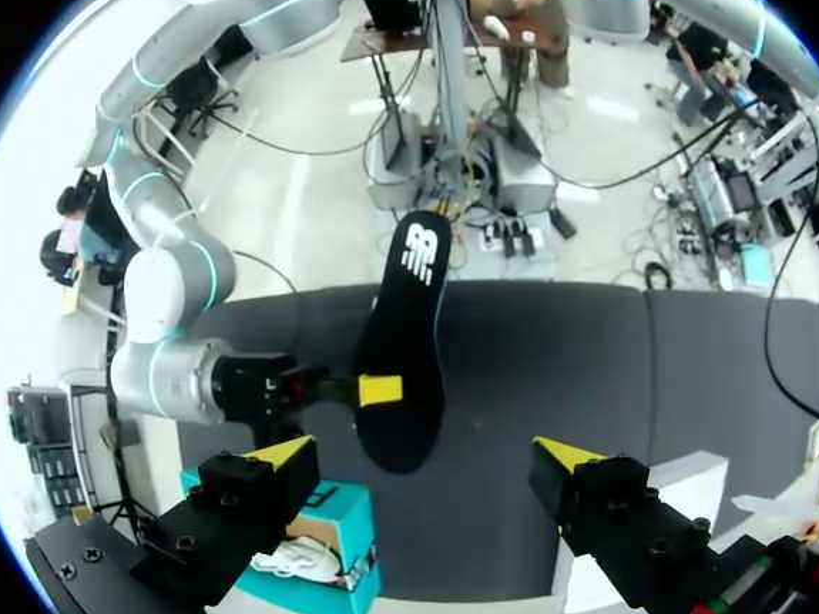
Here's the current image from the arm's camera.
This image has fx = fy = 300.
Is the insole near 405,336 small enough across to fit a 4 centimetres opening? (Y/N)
N.

